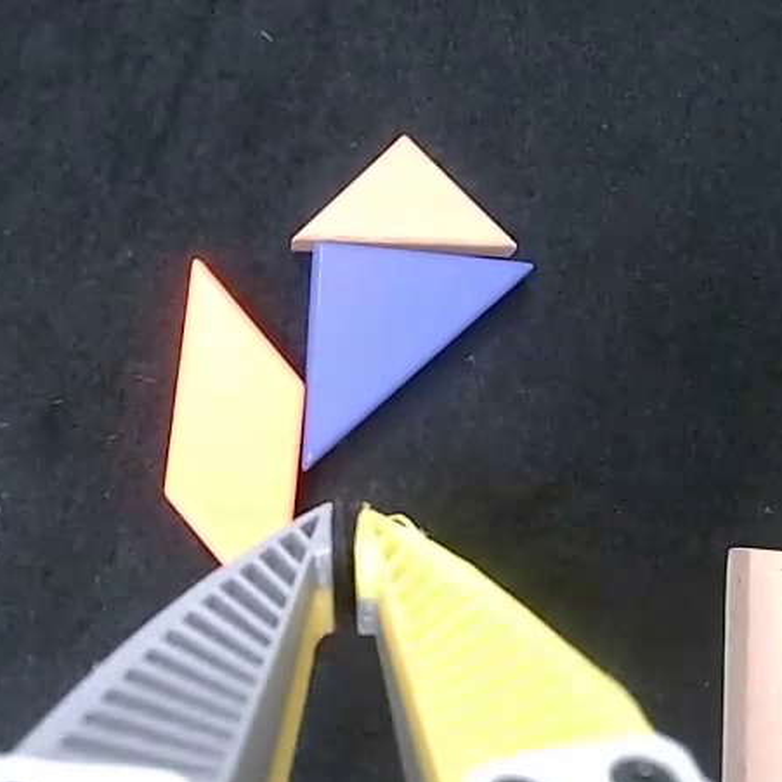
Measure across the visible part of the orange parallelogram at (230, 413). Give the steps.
Real size ≈ 2.6 cm
Endpoints: (174, 407), (301, 421)
Size in the image = sqrt((301 - 174)^2 + (421 - 407)^2) = 128 px
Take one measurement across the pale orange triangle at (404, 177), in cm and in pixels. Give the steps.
Real size ≈ 2.4 cm
Endpoints: (403, 246), (406, 135)
Size in the image = sqrt((406 - 403)^2 + (246 - 135)^2) = 111 px
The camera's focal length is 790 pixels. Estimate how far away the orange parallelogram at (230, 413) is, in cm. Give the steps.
Distance from the camera = focal length * real size / size in the image = 790 * 2.6 / 128 = 16.0 cm
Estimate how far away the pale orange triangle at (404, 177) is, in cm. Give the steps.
Distance from the camera = focal length * real size / size in the image = 790 * 2.4 / 111 = 17.1 cm
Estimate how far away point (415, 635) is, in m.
0.10
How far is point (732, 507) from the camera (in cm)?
17.7
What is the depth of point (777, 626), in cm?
17.0
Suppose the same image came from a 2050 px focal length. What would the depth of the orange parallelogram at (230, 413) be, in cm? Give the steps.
Distance from the camera = focal length * real size / size in the image = 2050 * 2.6 / 128 = 41.6 cm
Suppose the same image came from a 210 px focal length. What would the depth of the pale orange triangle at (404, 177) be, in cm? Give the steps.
Distance from the camera = focal length * real size / size in the image = 210 * 2.4 / 111 = 4.5 cm
